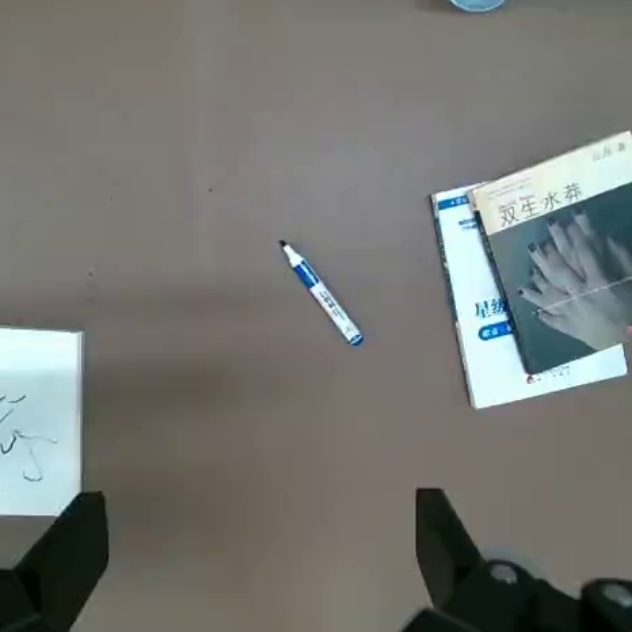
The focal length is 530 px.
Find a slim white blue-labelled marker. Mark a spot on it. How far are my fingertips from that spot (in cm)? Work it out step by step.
Where the fingertips would meet: pixel (265, 492), depth ~ 15.6 cm
Slim white blue-labelled marker: pixel (303, 269), depth ~ 54.7 cm
Forward = object depth - fingertip depth = 54.7 - 15.6 = 39.1 cm
Right of the fingertips ~ 1.7 cm
Down from the fingertips ~ -9.6 cm
Distance = sqrt(forward**2 + right**2 + down**2) = sqrt(39.1**2 + 1.7**2 + (-9.6)**2) = 40.3 cm
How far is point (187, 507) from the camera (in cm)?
59.3
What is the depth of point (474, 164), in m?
0.546
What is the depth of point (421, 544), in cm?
12.9
